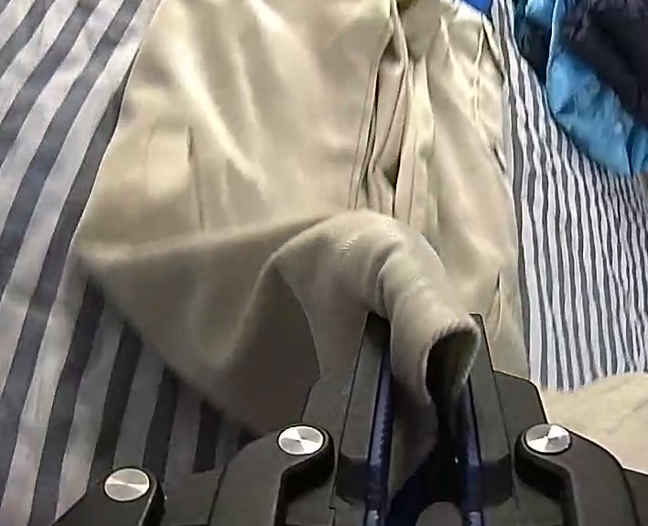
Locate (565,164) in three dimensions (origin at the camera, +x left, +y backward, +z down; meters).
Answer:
(-0.255, -0.556, -0.102)

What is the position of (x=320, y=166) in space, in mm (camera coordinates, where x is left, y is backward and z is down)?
(2, -319, -54)

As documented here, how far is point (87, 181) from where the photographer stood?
243 millimetres

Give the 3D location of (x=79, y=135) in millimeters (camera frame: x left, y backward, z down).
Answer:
(117, -245, -56)

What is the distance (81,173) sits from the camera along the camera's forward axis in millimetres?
242

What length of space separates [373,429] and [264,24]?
0.274m

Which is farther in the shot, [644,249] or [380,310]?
[644,249]

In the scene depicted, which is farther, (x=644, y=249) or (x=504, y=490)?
(x=644, y=249)

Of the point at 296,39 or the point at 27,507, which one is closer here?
the point at 27,507

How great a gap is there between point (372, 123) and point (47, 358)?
0.233 m

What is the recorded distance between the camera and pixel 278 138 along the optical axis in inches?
12.05

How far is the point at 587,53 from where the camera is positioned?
53.3 cm

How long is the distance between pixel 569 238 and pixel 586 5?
25.7 centimetres

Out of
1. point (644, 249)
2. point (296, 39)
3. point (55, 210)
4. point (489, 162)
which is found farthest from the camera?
point (644, 249)

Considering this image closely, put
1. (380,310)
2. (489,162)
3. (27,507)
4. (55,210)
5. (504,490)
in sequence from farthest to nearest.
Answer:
1. (489,162)
2. (55,210)
3. (27,507)
4. (380,310)
5. (504,490)

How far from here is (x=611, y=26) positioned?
0.508 m

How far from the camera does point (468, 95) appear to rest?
0.447m

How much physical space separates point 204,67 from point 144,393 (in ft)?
0.538

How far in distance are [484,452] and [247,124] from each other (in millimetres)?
241

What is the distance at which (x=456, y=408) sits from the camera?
0.313 feet

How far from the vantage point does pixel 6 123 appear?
223 millimetres

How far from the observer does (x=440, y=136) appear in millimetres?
405

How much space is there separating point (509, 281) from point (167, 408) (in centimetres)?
26.3
